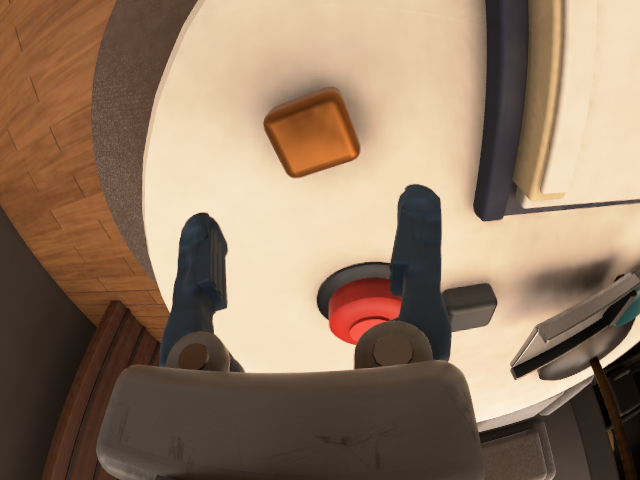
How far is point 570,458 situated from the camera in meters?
1.624

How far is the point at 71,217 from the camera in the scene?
1185 mm

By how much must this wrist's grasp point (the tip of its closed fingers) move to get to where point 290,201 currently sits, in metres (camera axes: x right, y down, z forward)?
(-0.018, -0.021, 0.111)

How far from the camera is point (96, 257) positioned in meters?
1.368

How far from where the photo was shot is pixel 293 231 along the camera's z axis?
253 millimetres

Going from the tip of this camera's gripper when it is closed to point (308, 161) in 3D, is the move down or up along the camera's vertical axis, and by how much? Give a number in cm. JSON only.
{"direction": "up", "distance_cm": 4.0}

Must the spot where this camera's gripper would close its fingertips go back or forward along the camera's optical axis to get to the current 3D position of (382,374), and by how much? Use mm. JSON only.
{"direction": "back", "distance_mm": 77}

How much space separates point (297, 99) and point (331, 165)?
47mm

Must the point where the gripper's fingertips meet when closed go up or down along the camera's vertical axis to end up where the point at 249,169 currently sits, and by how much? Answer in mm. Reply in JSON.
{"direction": "up", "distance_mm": 44}

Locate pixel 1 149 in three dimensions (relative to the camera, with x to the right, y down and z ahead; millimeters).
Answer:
(-1690, -480, 887)

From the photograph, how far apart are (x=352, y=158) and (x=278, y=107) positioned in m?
0.056

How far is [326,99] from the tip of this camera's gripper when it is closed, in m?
0.079

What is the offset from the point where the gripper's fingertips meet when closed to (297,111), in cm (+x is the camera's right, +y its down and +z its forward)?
(-0.8, -6.5, 3.9)

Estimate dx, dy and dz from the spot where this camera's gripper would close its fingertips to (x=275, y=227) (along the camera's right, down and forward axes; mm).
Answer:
(-32, -2, 128)

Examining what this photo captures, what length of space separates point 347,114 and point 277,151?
0.049 m

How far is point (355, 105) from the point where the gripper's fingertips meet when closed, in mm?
103

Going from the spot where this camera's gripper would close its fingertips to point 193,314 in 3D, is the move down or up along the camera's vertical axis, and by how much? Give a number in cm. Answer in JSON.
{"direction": "down", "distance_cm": 3.1}

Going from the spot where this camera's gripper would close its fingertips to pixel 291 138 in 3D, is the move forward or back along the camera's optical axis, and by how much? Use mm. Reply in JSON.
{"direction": "forward", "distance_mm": 49}

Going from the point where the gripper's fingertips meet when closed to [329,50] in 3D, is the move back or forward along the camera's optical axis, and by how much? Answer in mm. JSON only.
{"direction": "forward", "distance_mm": 36}

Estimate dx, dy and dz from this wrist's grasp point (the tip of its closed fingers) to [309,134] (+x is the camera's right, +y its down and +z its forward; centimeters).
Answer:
(-0.1, -5.3, 4.7)
